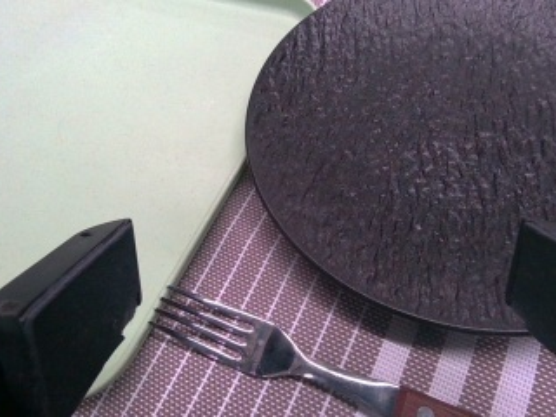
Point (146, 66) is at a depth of 257 mm.
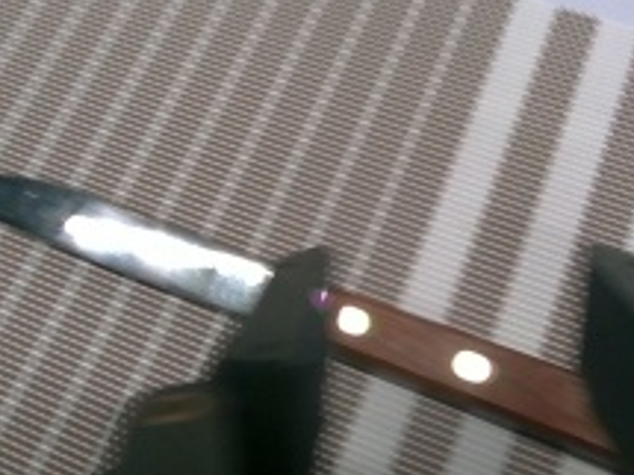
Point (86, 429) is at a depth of 150 mm.
